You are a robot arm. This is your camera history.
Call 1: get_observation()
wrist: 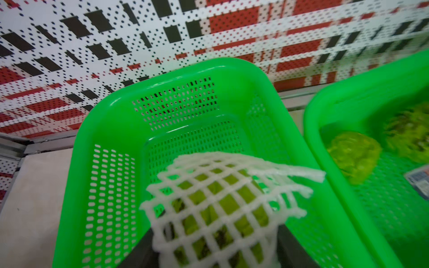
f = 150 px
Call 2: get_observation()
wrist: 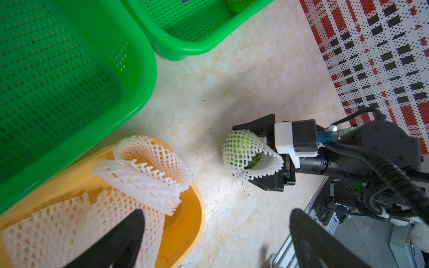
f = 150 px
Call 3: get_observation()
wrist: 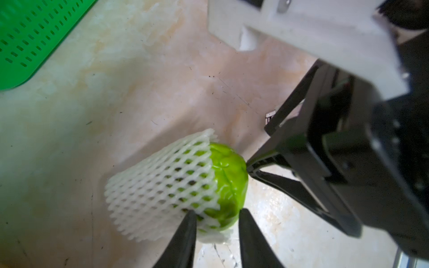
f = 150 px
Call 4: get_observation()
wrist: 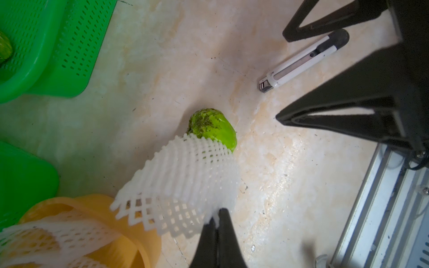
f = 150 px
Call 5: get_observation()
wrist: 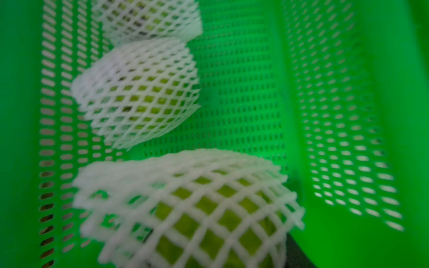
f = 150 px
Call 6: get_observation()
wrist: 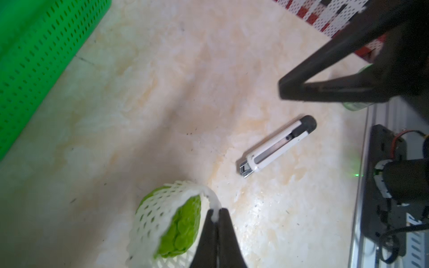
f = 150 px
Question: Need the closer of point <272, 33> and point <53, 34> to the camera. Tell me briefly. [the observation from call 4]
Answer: point <53, 34>

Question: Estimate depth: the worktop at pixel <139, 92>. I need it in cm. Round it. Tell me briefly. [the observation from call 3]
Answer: About 18 centimetres.

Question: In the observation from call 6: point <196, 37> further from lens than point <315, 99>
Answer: Yes

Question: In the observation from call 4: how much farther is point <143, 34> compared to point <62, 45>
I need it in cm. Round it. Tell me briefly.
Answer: Just about 8 centimetres.

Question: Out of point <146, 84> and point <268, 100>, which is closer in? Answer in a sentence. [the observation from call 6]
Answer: The nearer one is point <146, 84>.

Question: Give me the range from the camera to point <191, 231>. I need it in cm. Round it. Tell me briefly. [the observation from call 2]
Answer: Roughly 21 centimetres.

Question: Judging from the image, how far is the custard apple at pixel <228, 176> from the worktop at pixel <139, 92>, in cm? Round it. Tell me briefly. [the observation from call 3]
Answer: Estimated: 15 centimetres.

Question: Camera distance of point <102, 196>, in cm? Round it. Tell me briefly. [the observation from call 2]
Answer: Depth: 20 centimetres.

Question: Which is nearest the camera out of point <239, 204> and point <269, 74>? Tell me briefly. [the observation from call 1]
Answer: Should be point <239, 204>.

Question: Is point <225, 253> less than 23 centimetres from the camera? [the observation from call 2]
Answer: No

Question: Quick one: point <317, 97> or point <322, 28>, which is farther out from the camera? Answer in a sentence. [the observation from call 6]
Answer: Point <322, 28> is further.

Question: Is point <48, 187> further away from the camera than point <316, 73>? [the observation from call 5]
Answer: No

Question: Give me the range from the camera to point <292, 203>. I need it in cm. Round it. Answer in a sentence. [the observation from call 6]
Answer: The camera is 23 centimetres from point <292, 203>.

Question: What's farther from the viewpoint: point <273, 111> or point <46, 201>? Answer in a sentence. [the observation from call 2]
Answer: Point <273, 111> is further.

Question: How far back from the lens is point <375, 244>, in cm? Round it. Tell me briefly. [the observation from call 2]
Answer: 54 centimetres, roughly.

